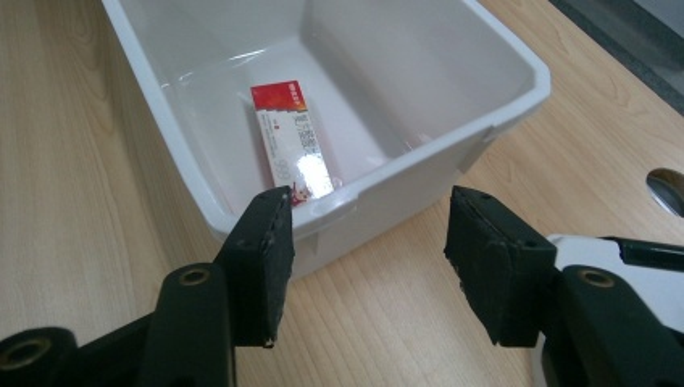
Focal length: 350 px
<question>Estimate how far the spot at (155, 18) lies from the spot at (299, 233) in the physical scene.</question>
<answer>approx 24.0 cm</answer>
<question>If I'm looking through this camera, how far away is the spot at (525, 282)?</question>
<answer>Estimated at 7.1 cm.</answer>
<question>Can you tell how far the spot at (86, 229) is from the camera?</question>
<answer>Close to 25.1 cm.</answer>
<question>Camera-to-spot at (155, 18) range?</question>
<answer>The depth is 26.9 cm.</answer>
